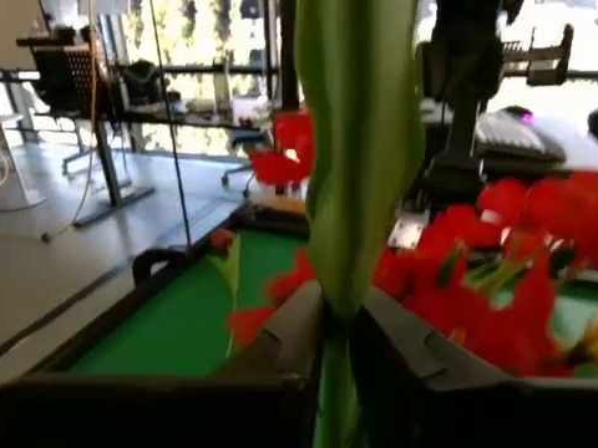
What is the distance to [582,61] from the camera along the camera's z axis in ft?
8.46

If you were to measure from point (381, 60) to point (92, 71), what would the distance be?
2.31 meters

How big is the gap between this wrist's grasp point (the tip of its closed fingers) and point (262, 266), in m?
0.52

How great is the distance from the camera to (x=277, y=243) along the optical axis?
26.87 inches

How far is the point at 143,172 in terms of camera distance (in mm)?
3507

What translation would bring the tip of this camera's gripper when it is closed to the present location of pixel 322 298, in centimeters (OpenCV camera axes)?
(-0.5, -0.3, -1.8)

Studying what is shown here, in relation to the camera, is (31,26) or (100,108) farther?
(31,26)

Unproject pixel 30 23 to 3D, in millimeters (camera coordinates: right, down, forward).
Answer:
(-2156, -1614, 3221)

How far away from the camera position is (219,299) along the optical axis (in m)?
0.55

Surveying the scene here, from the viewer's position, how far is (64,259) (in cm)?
229.8

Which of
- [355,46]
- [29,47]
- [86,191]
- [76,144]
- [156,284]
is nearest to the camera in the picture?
[355,46]

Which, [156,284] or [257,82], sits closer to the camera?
[156,284]

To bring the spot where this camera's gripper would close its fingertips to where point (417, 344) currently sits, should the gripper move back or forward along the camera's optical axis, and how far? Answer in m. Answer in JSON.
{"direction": "back", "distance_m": 0.041}

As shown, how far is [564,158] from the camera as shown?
83.5 centimetres

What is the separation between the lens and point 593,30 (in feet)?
8.23

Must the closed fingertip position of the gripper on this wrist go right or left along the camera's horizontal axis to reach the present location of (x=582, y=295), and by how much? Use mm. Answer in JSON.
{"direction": "right", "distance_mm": 368}

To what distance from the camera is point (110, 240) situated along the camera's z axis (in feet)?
8.18

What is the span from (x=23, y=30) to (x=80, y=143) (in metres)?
0.98

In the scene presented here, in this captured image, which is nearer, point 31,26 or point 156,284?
point 156,284

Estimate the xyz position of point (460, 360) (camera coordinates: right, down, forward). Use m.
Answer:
(0.026, 0.022, 0.064)

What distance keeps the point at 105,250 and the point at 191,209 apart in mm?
666

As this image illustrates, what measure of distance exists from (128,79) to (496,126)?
82.33 inches

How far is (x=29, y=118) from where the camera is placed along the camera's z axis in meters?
3.71

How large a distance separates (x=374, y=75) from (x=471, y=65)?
34.4cm

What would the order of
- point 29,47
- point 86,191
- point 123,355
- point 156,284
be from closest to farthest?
point 123,355 → point 156,284 → point 29,47 → point 86,191

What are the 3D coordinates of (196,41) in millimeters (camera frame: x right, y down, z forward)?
(-854, -1513, 3346)

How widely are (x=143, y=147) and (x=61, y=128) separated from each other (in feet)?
2.48
